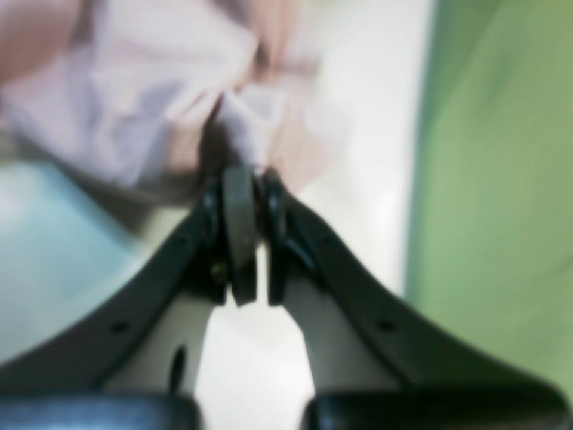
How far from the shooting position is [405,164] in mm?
255

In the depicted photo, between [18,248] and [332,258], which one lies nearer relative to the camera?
[332,258]

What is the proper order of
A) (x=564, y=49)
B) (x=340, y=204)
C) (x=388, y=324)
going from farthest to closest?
(x=564, y=49) > (x=340, y=204) > (x=388, y=324)

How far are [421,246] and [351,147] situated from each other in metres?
0.09

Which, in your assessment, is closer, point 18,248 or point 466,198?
point 18,248

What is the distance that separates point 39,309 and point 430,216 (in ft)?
0.84

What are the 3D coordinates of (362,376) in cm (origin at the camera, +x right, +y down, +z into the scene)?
(1.3, 2.9, 5.9)

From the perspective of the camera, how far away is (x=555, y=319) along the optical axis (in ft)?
0.89

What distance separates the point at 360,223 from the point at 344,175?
36mm

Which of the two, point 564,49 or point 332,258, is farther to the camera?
point 564,49

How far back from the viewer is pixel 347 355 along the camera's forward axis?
63mm

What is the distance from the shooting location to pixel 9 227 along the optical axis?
16.0 cm

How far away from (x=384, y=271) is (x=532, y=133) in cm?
18.8

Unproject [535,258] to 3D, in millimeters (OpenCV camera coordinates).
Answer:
(194, 34, 275)

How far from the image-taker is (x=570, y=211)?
294 mm

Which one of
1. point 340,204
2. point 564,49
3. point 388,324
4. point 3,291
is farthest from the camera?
point 564,49

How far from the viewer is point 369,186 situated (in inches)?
9.54

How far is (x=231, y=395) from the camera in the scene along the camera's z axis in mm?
185

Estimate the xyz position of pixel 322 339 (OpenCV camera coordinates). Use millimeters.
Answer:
(8, 28, 76)

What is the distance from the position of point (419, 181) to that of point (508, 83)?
134 mm

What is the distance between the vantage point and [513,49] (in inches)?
12.14

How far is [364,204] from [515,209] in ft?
0.43

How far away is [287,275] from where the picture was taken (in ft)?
0.32
